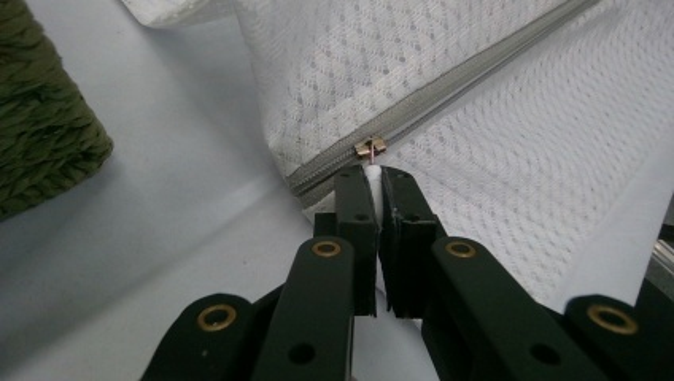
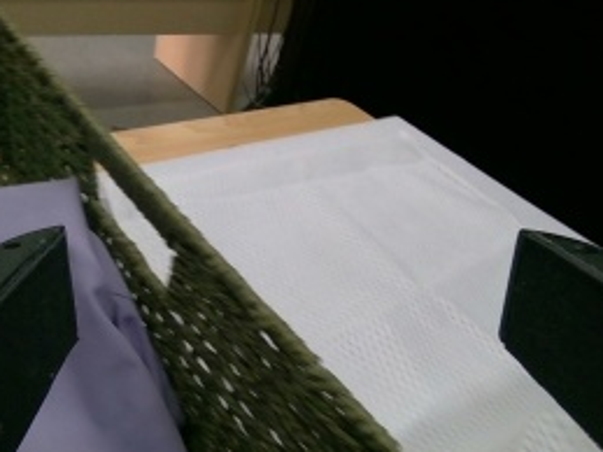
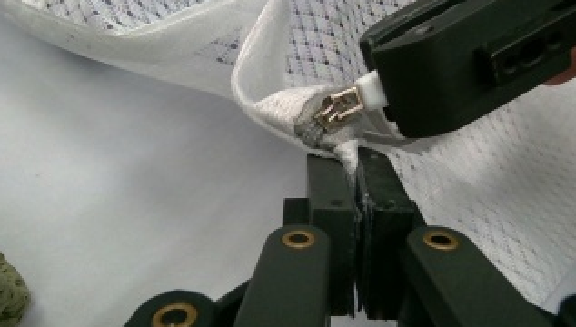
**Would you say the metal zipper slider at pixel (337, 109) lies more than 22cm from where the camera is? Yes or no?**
no

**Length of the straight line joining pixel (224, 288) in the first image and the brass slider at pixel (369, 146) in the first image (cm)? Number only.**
6.2

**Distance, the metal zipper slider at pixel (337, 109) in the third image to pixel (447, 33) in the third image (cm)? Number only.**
3.1

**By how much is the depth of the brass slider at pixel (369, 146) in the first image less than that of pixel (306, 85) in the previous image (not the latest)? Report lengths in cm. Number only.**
147.8

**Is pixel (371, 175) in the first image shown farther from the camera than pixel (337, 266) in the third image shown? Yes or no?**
yes

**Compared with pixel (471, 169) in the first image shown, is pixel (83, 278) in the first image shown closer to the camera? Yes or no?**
yes

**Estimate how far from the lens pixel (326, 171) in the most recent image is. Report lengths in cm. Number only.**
9.7

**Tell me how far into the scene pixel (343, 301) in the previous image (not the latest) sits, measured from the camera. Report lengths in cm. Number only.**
36.7

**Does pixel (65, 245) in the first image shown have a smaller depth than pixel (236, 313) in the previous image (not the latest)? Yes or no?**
yes

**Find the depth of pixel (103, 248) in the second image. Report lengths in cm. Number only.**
23.8

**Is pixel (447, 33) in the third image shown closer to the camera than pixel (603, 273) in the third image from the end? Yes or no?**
yes

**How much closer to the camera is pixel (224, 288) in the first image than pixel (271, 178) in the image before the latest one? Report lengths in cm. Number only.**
36.3

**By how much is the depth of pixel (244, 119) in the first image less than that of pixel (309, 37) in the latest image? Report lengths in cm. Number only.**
4.9

